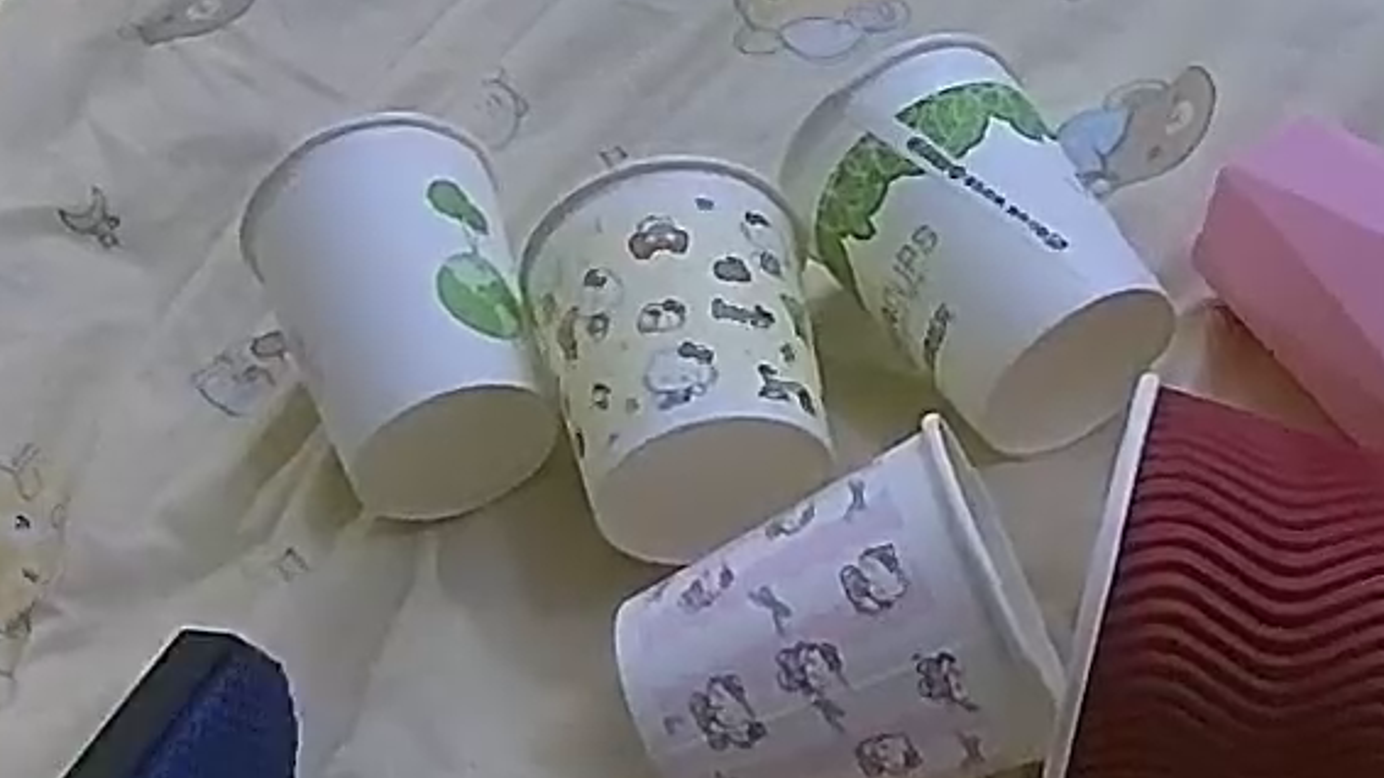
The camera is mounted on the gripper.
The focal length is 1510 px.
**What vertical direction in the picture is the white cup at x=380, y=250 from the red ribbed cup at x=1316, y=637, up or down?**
up

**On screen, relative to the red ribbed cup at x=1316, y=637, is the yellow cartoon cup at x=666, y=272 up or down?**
up

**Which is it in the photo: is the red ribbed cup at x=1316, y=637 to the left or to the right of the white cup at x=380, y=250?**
right

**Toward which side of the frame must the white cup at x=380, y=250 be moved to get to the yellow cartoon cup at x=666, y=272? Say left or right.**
right

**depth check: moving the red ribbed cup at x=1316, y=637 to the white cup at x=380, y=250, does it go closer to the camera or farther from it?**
farther

